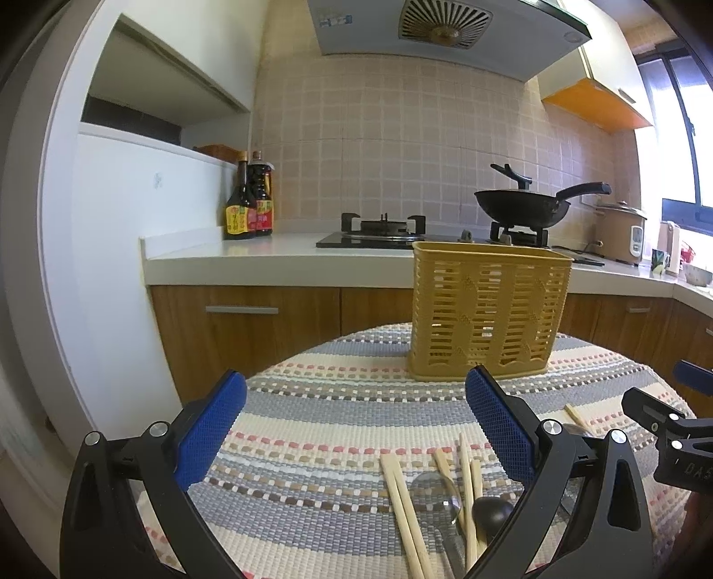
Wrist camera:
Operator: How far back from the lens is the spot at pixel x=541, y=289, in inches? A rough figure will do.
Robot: 10 in
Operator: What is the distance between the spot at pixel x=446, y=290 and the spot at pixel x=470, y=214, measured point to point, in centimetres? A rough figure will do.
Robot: 85 cm
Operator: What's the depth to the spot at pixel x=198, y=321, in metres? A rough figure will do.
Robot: 0.46 m
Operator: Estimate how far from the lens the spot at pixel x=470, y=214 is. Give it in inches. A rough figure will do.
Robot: 38 in
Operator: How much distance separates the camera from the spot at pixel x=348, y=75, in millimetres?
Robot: 814 mm
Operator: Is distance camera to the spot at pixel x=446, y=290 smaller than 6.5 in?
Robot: no
